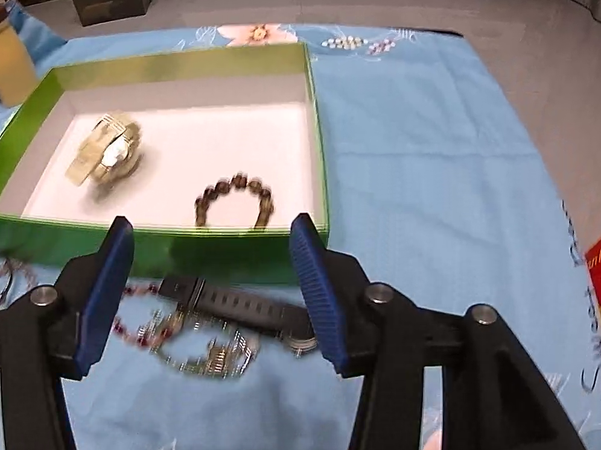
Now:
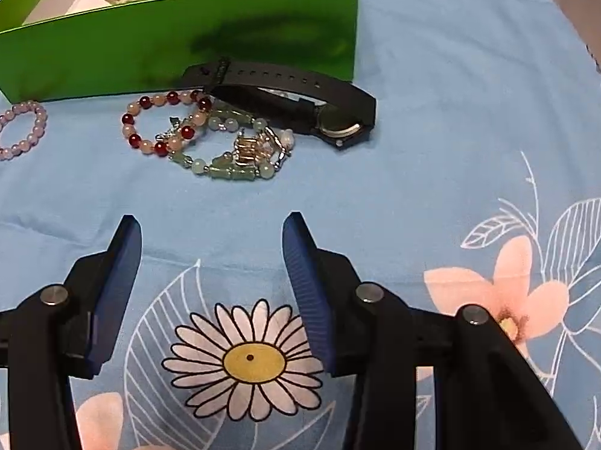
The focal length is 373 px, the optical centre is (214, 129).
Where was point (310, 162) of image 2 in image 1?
[273, 364]
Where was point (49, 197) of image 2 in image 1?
hidden
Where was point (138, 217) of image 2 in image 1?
[124, 400]
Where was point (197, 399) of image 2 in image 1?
out of view
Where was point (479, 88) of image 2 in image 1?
[440, 283]
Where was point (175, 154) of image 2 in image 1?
[155, 349]
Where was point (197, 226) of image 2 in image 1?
[173, 414]
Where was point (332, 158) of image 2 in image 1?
[292, 362]
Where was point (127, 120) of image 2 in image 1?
hidden
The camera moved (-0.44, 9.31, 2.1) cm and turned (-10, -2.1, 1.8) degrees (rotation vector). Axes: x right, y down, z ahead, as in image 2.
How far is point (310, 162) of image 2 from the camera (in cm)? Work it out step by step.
Match in image 1: (273, 364)
Lens distortion: too large to triangulate
Estimated depth ≈ 19.6 cm
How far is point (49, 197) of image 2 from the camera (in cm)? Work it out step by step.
Match in image 1: hidden, so can't triangulate
Estimated depth ≈ 21.5 cm
